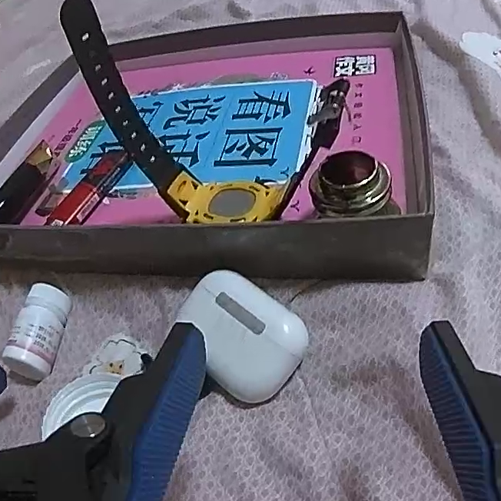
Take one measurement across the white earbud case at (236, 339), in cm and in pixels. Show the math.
Actual size ≈ 4.3 cm
Edge pixels: (209, 376), (270, 295)
Size in pixels = √((270 - 209)² + (376 - 295)²) = 101 px
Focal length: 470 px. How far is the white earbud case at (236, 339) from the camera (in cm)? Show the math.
Depth = focal length · actual size / size in pixels = 470 · 4.3 / 101 = 20.0 cm
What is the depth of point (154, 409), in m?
0.083
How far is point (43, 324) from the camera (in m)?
0.203
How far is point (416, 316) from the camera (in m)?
0.185
